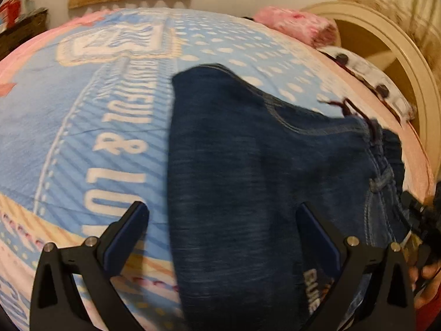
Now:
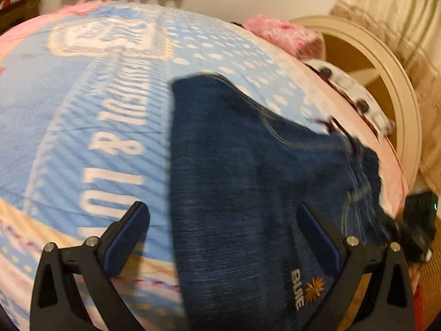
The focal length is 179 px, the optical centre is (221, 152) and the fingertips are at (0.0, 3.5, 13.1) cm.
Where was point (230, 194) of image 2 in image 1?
[231, 188]
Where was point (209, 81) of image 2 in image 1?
[208, 71]
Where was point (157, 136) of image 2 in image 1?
[161, 133]
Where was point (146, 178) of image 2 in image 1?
[149, 176]
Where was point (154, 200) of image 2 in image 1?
[155, 197]
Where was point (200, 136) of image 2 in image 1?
[198, 128]
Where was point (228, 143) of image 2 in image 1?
[228, 133]
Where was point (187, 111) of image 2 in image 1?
[185, 103]
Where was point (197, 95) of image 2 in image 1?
[195, 86]
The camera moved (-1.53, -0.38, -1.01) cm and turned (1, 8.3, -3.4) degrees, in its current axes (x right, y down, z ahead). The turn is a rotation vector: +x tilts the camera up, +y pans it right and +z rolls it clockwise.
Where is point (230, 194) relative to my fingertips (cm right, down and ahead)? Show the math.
In image 1: (231, 188)
Lens distortion: small
Without the rotation = (231, 188) rotated by (-1, -8.3, 3.4) degrees = (203, 191)
Disparity in x = 203 − 230 = -27 px
Pixels from centre = 203 − 221 = -18 px
Depth = (focal length × move right − pixels from centre × move ahead) ÷ disparity = (179 × (-1.53) − (-18) × (-1.01)) ÷ (-27) = (-273.87 − 18.18) ÷ (-27) = -292.05 ÷ (-27) = 10.8 cm
Right of the camera = (x − centre x) × depth ÷ focal length = (230 − 221) × 10.8 ÷ 179 = 0.5 cm
Down from the camera = (y − centre y) × depth ÷ focal length = (194 − 152) × 10.8 ÷ 179 = 2.5 cm
Offset = (right, down, depth) − fingertips = (0.5, 2.5, 10.8) − (0.0, 3.5, 13.1) = (0.5, -1.0, -2.3) cm
Between the fingers? maybe
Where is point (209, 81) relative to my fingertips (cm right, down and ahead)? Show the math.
In image 1: (208, 71)
Lens distortion: small
Without the rotation = (208, 71) rotated by (-1, -8.3, 3.4) degrees = (187, 72)
Disparity in x = 187 − 209 = -22 px
Pixels from centre = 187 − 221 = -34 px
Depth = (focal length × move right − pixels from centre × move ahead) ÷ disparity = (179 × (-1.53) − (-34) × (-1.01)) ÷ (-22) = (-273.87 − 34.34) ÷ (-22) = -308.21 ÷ (-22) = 14.0 cm
Right of the camera ≈ -1.0 cm
Down from the camera ≈ -5.9 cm
Offset = (right, down, depth) − fingertips = (-1.0, -5.9, 14.0) − (0.0, 3.5, 13.1) = (-1.0, -9.4, 0.9) cm
Between the fingers? no
